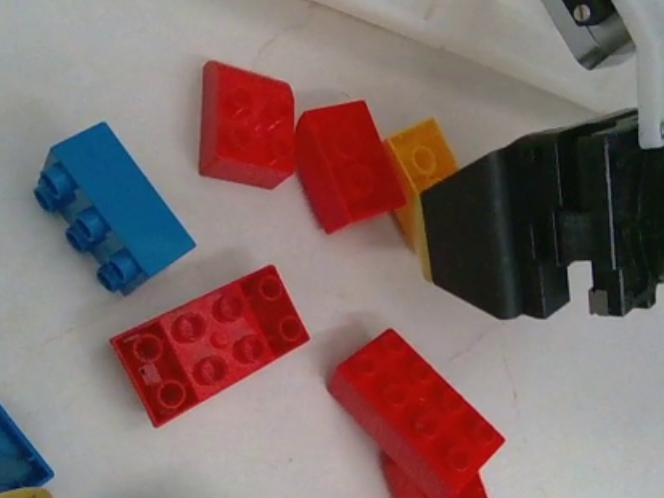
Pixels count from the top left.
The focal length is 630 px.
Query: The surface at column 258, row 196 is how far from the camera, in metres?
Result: 0.26
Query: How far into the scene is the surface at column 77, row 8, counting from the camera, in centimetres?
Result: 24
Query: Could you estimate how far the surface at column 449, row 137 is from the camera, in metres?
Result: 0.32
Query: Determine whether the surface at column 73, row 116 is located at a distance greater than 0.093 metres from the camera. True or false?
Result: true
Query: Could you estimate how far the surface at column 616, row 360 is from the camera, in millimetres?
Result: 351
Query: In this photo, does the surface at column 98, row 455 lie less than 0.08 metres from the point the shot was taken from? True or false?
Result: false
